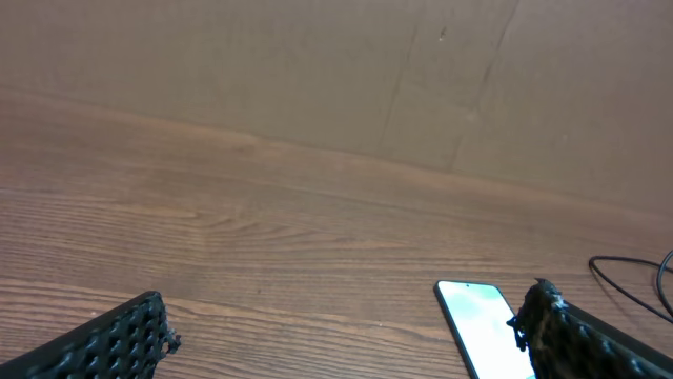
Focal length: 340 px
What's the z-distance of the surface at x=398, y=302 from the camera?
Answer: 33.8 cm
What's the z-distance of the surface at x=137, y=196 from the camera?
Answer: 38.9 cm
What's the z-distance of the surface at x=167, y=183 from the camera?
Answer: 42.2 cm
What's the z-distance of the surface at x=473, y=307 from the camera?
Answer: 34.3 cm
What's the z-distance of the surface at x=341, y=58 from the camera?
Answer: 55.8 cm
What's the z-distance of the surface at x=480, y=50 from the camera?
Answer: 56.0 cm
